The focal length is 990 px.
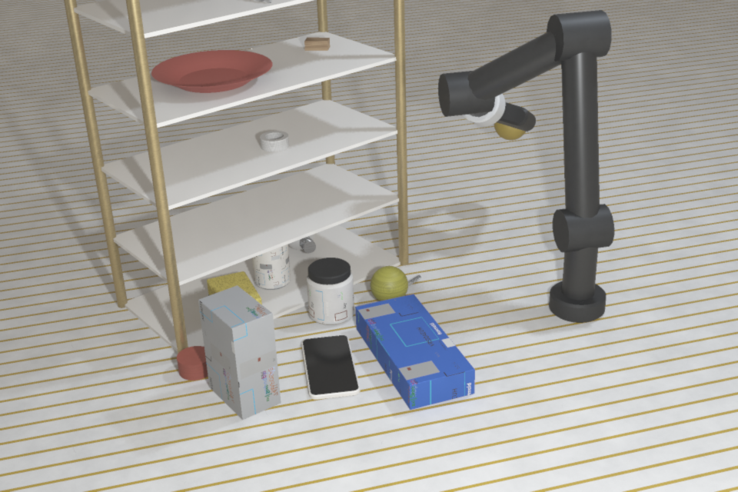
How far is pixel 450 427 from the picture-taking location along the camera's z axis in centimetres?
143.6

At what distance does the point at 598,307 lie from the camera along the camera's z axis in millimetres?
1661

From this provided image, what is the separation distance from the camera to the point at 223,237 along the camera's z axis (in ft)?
5.544

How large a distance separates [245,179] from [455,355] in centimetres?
43.1

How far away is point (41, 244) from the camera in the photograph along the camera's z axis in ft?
6.528

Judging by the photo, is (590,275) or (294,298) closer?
(590,275)

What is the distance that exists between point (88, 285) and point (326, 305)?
0.482 metres

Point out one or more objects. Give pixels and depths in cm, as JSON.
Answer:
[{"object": "block", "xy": [317, 44], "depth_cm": 172.2}, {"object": "ball", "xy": [389, 283], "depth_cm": 170.4}]

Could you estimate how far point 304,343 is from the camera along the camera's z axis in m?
1.628

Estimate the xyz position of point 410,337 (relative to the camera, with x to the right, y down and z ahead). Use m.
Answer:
(0.066, 0.144, 1.566)

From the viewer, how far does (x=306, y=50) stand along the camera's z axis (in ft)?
5.676

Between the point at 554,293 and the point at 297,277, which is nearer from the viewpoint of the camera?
the point at 554,293

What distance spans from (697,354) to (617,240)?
1.299 feet

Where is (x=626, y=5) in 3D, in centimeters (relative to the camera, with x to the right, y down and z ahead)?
(90.0, -83.9, 346.3)

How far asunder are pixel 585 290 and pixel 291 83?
0.595 meters

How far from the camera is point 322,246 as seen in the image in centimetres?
193.2

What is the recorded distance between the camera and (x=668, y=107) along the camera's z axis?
8.411ft

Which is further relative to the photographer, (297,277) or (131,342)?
(297,277)
